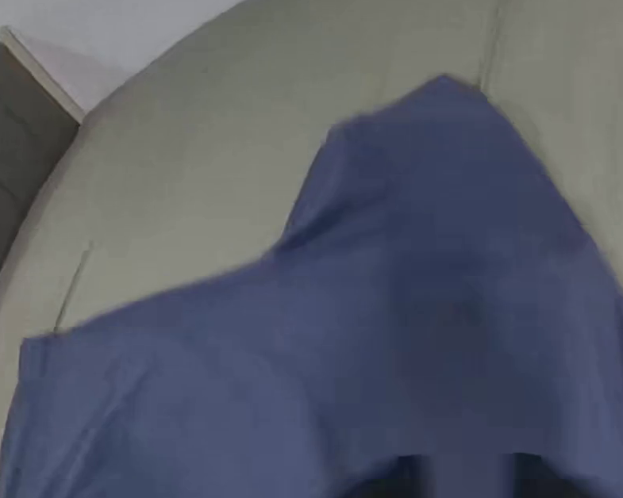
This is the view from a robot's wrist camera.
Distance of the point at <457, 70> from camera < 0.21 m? no
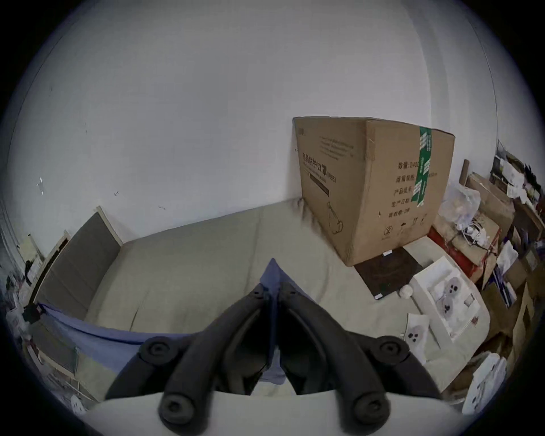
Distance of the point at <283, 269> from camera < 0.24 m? no
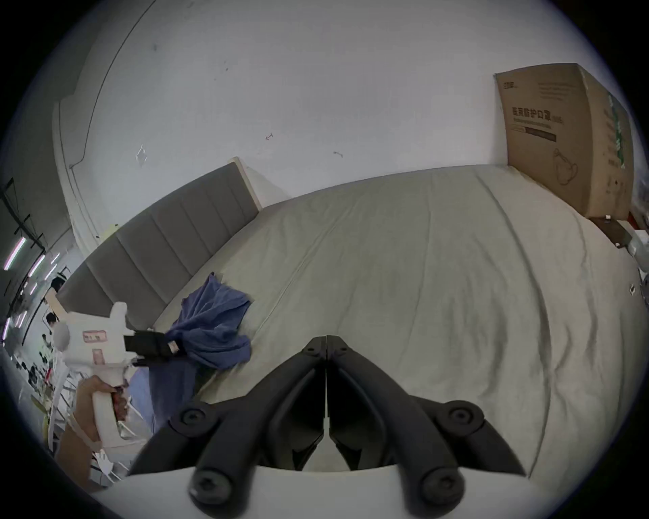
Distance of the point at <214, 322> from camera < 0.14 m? no
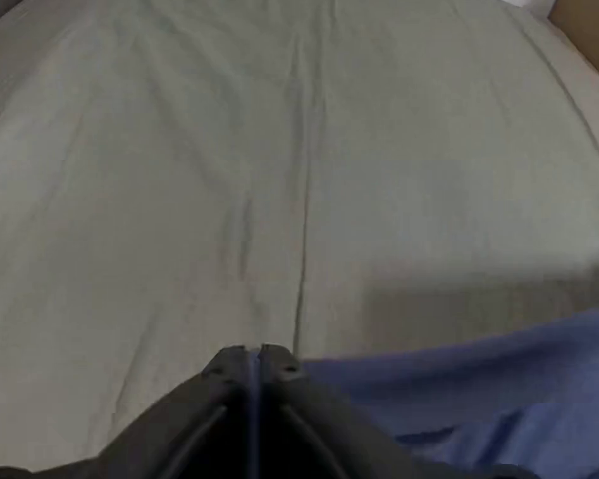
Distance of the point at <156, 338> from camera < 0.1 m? no
